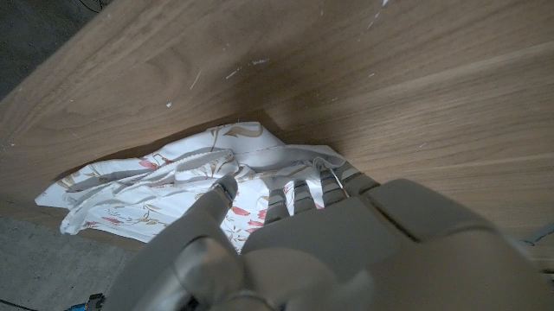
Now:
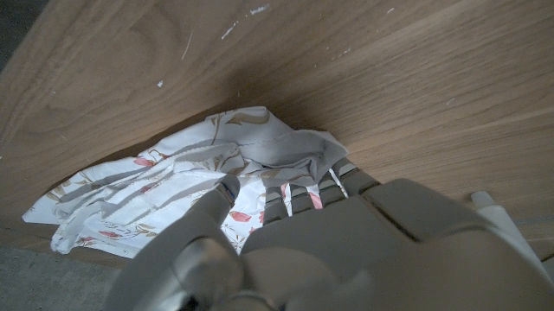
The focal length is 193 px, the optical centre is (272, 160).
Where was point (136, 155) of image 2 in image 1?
[141, 157]
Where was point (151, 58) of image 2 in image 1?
[162, 85]
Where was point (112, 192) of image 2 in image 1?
[119, 186]
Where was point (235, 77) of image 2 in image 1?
[236, 107]
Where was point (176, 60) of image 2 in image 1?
[184, 88]
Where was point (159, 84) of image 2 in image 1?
[168, 104]
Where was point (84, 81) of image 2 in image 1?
[100, 95]
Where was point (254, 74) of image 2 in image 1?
[253, 107]
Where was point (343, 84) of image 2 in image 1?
[330, 122]
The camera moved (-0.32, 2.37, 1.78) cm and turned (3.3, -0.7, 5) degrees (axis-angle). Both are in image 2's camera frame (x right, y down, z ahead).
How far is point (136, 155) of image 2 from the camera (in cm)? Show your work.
In image 1: (141, 157)
Lens distortion: small
With the camera's turn undone = (141, 157) rotated by (-3.3, 0.7, -5) degrees = (145, 179)
Parallax in y = 179 - 155 = 24 px
Pixels from centre = 179 - 160 = 19 px
Depth = (focal length × move down - pixels from centre × move ahead) / parallax = (193 × 2.37 - 19 × 1.78) / 24 = (457.41 - 33.82) / 24 = 423.59 / 24 = 17.6 cm
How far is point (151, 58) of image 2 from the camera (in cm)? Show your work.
In image 1: (162, 85)
Lens distortion: small, but non-square pixels can throw off triangulation
Estimated depth ≈ 11.5 cm
